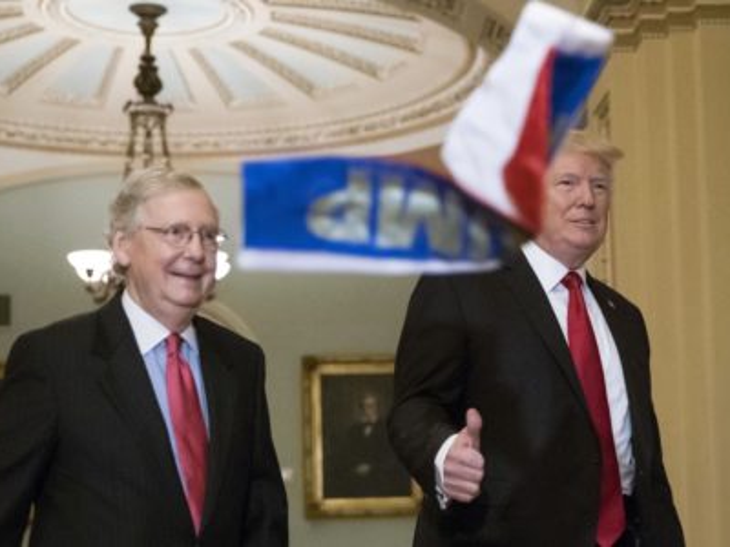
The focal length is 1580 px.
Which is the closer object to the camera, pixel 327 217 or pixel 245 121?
pixel 327 217

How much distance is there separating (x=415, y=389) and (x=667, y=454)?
394cm

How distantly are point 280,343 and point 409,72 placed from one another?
12.0 feet

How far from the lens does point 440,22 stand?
939cm

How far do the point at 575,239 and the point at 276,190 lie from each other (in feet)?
5.39

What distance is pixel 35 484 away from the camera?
10.6 ft

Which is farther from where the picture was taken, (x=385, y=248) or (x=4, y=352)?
(x=4, y=352)

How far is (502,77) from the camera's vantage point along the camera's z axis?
1596 mm

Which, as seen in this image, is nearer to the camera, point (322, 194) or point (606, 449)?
point (322, 194)

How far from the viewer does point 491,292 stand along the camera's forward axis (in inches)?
126

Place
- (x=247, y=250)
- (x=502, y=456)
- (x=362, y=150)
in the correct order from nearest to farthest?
(x=247, y=250) → (x=502, y=456) → (x=362, y=150)

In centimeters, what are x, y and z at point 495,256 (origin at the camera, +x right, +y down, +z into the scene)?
(13, -2, 162)

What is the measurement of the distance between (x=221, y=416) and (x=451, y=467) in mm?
703

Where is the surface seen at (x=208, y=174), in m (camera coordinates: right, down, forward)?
(-1.52, -0.97, 15.50)

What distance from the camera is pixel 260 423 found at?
3.50 m

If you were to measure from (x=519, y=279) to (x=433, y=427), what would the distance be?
381mm

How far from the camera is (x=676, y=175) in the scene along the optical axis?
22.4 feet

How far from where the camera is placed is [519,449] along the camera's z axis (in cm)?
314

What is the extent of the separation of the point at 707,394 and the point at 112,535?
3.91 meters

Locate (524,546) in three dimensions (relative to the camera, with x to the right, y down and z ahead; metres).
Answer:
(0.32, 0.54, 3.12)

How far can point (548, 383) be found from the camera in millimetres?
3140

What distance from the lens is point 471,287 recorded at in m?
3.22

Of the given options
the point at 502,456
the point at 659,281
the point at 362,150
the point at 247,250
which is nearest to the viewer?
the point at 247,250
